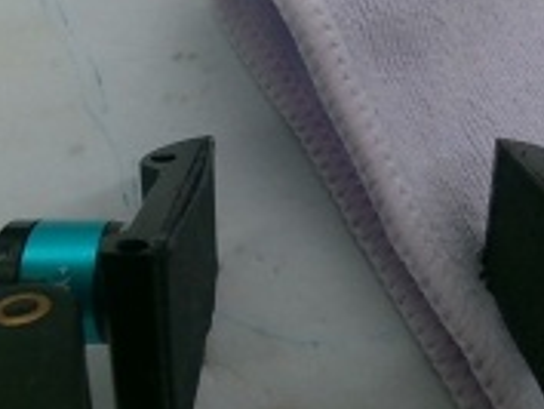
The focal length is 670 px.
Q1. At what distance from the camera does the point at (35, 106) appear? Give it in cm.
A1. ~12 cm

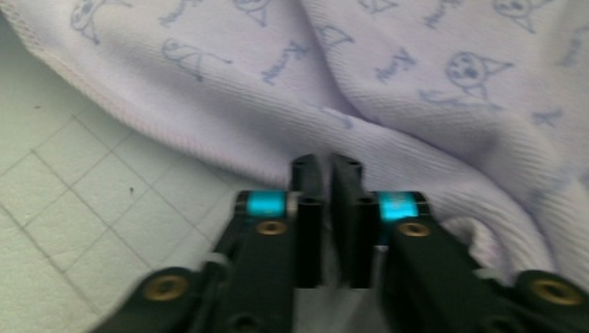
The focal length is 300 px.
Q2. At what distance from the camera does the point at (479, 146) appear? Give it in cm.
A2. ~11 cm

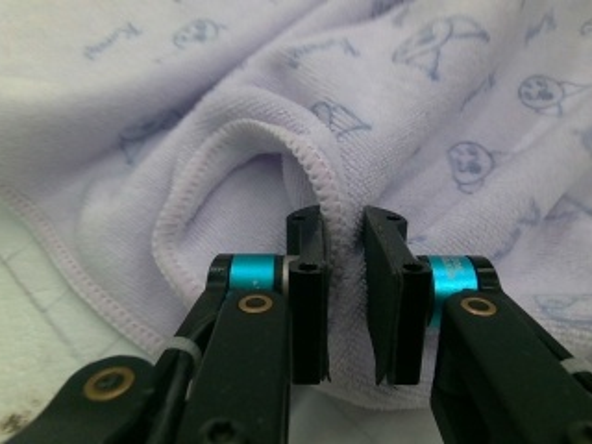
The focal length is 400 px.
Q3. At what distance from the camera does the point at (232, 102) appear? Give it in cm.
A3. ~13 cm

